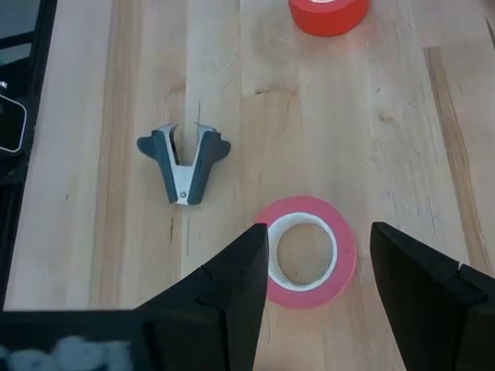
Quick one: is the pink tape roll right or left of the gripper in the frame?
A: right B: left
B
Which side of the image would the dark grey staple remover move toward on its way to the pink tape roll, the left or the right?
A: left B: right
B
